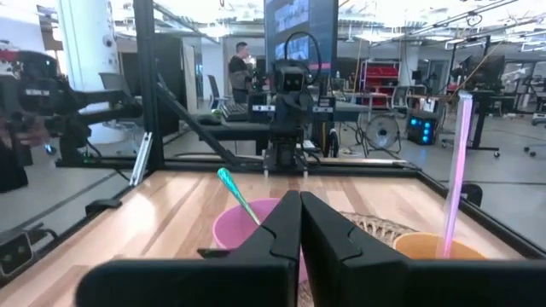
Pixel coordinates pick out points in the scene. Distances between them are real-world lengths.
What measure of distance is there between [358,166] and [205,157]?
1.524 feet

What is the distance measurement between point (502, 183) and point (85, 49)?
525.5cm

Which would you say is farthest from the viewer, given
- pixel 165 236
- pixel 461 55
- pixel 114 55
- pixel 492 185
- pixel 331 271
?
pixel 461 55

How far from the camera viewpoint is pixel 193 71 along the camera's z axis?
181.54 inches

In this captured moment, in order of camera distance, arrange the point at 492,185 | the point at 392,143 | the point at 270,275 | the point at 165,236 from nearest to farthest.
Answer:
the point at 270,275 → the point at 165,236 → the point at 492,185 → the point at 392,143

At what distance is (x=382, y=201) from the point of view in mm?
610

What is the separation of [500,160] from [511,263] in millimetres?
5154

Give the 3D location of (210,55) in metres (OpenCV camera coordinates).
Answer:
(-1.103, -1.711, 4.799)

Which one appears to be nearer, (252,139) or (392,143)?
(252,139)

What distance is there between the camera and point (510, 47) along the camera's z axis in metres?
4.849

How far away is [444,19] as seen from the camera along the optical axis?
16.105 feet

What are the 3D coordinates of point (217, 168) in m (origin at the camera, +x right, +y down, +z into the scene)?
(-0.159, 0.041, 0.778)

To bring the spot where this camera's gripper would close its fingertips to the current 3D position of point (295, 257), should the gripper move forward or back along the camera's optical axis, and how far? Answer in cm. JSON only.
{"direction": "back", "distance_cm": 5.0}

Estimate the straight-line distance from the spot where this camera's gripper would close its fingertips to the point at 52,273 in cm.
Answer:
42.6

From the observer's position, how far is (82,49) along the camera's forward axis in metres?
3.447

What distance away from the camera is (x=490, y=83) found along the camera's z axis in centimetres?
414.6

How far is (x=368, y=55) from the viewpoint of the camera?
499.6cm

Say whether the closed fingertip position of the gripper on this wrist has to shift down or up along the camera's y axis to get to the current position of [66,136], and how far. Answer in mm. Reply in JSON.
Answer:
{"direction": "up", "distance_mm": 66}

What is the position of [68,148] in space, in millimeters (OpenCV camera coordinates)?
(-575, -15, 766)

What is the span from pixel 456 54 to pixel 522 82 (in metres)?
1.269

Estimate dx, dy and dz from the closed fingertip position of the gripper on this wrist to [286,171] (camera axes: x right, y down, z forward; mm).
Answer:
(24, 31, 656)

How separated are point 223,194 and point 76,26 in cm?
395.3

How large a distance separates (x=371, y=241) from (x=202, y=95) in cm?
500.7

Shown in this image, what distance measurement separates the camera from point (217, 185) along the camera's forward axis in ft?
2.236

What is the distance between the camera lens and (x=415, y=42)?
4.967 metres

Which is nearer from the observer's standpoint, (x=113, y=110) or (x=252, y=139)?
(x=113, y=110)

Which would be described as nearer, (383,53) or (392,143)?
(392,143)
